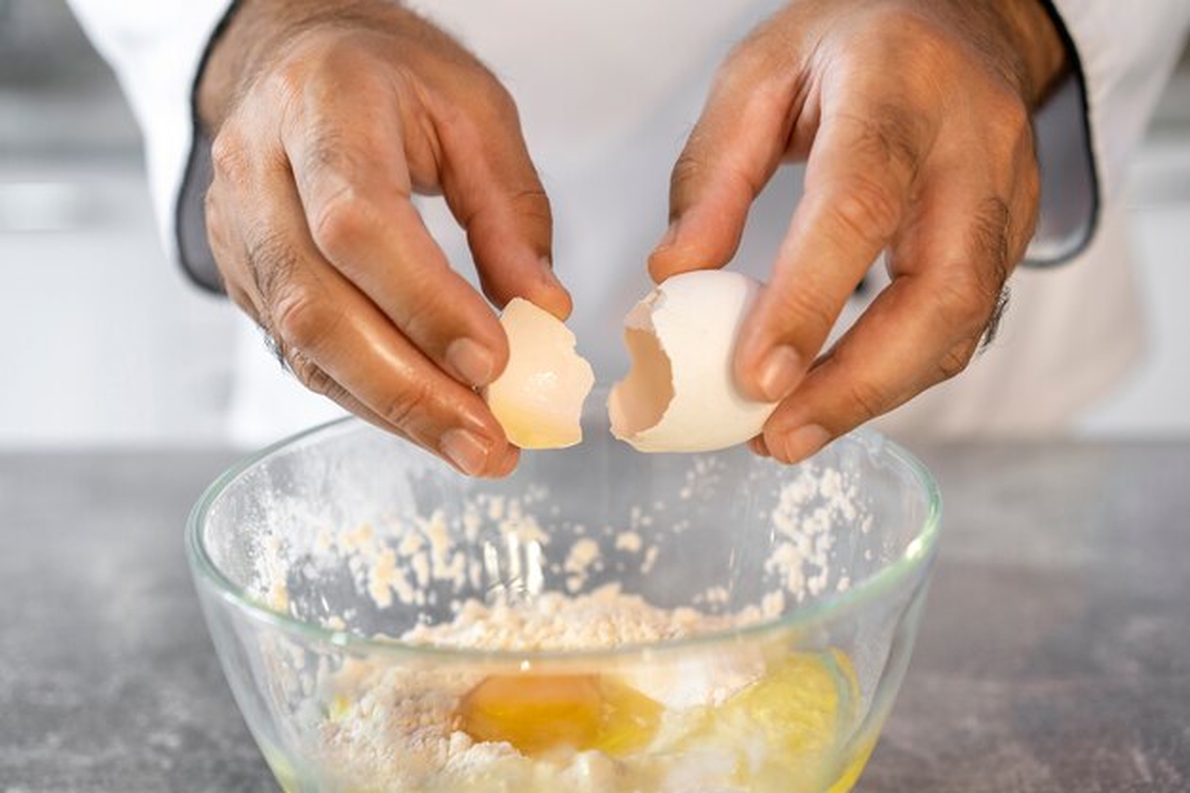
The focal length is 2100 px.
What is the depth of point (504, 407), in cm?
52.3
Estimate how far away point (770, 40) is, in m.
0.56
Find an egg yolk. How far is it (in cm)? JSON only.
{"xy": [559, 714], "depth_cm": 49.9}
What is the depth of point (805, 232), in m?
0.50
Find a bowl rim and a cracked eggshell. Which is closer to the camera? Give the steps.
Bowl rim: at (546, 657), depth ≈ 45.2 cm
Cracked eggshell: at (687, 367), depth ≈ 51.4 cm
Compare the depths: 45.2 < 51.4
Answer: bowl rim
